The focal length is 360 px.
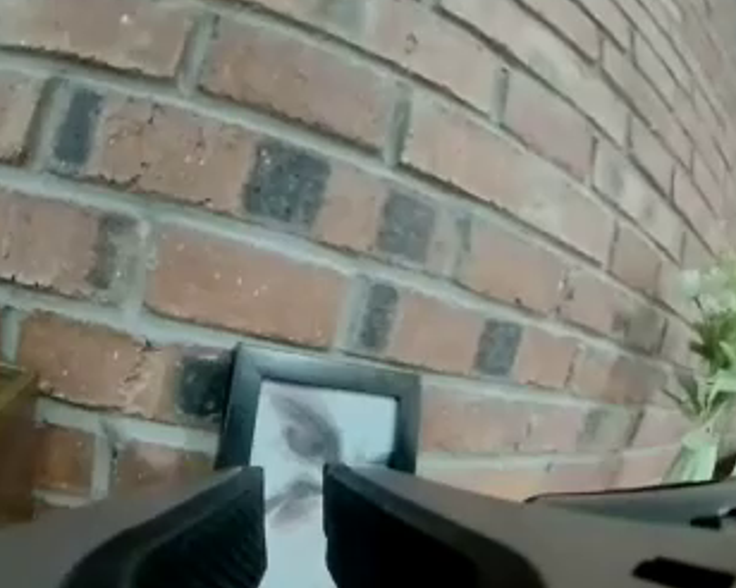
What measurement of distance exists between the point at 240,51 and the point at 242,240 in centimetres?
10.1

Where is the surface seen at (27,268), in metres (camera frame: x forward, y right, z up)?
(0.126, -0.161, 0.013)

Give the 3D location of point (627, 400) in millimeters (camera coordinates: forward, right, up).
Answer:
(373, 298, -117)

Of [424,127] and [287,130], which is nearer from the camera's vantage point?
[287,130]

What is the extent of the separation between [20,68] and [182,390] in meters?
0.190

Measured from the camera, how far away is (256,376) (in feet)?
0.547

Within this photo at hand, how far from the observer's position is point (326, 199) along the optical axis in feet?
0.624

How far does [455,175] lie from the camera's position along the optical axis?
0.738 feet

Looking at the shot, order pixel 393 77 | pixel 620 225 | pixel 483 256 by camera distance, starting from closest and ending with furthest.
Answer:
1. pixel 393 77
2. pixel 483 256
3. pixel 620 225

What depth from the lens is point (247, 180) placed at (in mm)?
170

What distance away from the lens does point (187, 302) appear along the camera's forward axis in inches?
6.46

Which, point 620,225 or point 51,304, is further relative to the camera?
point 620,225

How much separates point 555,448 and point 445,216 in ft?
0.818

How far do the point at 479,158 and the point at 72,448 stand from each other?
300 mm

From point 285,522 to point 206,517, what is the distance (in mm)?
108

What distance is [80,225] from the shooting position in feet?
0.446

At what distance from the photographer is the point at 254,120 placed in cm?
16.8

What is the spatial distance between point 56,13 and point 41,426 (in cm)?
22.0

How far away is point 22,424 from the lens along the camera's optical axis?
0.342 feet

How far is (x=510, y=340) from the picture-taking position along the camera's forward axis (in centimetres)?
26.5

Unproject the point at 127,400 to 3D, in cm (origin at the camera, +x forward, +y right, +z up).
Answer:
(15.5, -12.2, -5.6)

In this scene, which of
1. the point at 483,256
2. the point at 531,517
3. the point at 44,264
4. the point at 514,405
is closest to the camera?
the point at 531,517

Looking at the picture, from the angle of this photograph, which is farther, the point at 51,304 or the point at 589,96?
the point at 589,96
